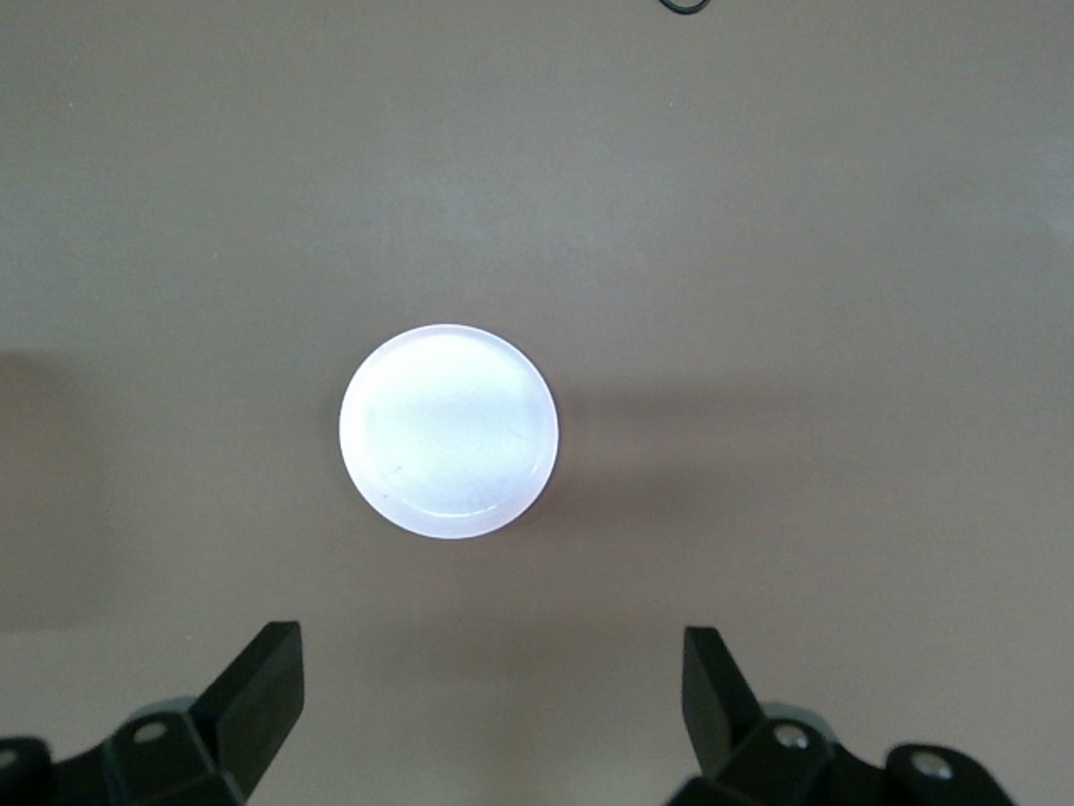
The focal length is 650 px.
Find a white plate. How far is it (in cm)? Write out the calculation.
Position in the image: (448, 427)
Edges: (372, 354), (526, 509)
Apparent size = √((526 − 372)² + (509 − 354)²) = 218 px
True size ≈ 18.3 cm
Depth = focal length × true size / apparent size = 650 × 18.3 / 218 = 54.6 cm
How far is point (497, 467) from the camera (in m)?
0.560
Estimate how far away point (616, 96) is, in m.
0.519
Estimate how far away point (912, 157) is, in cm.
52.5
